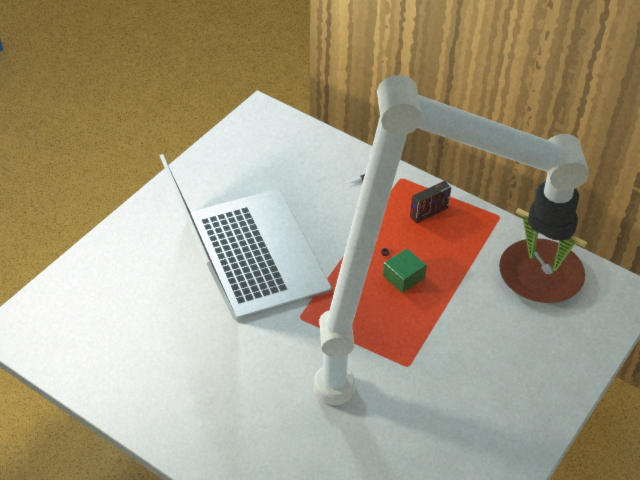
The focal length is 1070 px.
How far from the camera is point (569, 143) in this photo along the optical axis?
1.68 metres

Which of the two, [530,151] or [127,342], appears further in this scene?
[127,342]

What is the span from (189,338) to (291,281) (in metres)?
0.26

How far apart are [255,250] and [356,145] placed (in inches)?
16.88

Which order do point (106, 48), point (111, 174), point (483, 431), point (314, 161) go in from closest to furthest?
point (483, 431), point (314, 161), point (111, 174), point (106, 48)

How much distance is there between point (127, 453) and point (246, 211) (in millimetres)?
648

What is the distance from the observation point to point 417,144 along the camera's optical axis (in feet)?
9.48

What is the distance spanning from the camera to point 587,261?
2372mm

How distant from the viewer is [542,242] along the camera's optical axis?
7.828 ft

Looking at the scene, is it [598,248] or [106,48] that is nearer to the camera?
[598,248]

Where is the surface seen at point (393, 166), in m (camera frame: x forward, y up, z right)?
(1.656, 0.114, 0.114)

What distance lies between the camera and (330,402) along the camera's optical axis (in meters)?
2.10

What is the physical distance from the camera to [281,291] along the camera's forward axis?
2.29 meters

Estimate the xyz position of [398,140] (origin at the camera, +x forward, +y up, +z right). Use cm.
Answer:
(161.3, 15.0, 11.9)

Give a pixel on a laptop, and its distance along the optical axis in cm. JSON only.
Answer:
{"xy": [255, 252], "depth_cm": 235.8}

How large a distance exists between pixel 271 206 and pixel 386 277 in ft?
1.08

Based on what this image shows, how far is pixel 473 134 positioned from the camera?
1.61 meters

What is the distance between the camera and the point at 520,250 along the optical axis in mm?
2375
